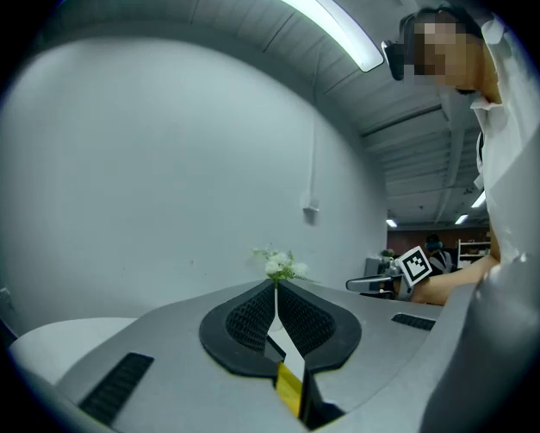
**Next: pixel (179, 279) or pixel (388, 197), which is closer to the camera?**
pixel (179, 279)

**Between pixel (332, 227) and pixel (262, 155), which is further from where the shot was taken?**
pixel (332, 227)

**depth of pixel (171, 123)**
38.5 cm

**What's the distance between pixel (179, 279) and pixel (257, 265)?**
31.4 cm

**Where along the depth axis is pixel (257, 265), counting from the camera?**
54.5 cm

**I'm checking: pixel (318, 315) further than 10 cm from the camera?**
no

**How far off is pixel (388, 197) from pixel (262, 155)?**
346.3 cm

